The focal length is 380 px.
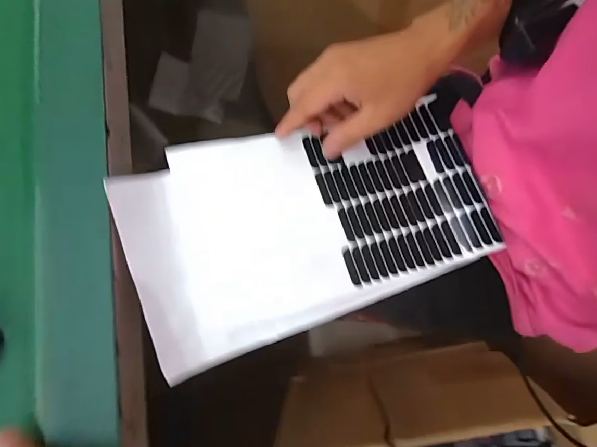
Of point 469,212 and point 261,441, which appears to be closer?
point 469,212

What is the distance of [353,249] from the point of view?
0.343 meters

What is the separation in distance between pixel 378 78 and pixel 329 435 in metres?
0.551

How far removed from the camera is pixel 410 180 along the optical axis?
37.1cm

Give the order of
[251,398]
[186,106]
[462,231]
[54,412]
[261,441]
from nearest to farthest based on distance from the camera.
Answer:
1. [54,412]
2. [462,231]
3. [261,441]
4. [251,398]
5. [186,106]

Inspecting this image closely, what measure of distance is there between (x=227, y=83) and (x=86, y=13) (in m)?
0.569

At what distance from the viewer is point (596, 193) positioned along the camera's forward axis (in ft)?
0.936

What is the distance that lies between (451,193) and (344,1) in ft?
1.303

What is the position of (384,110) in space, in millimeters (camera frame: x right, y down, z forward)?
(72, -95, 316)

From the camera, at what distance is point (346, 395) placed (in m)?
0.674

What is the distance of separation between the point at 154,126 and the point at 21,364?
0.822 meters

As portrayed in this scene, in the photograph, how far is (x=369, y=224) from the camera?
35.2 centimetres

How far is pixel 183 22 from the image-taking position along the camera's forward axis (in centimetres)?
109.0

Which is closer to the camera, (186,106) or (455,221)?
(455,221)

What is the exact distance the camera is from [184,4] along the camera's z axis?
1074 millimetres

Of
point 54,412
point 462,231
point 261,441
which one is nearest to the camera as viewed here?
point 54,412

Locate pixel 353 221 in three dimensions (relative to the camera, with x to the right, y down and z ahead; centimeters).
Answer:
(5.2, -0.2, 35.2)

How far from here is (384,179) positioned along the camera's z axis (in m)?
0.370

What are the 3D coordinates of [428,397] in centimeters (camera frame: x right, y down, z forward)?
(22.3, 30.1, 64.9)

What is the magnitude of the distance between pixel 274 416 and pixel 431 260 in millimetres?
458

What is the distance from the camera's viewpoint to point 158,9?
1.048 m

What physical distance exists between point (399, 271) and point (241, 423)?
458mm

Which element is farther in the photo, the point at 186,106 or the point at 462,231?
the point at 186,106
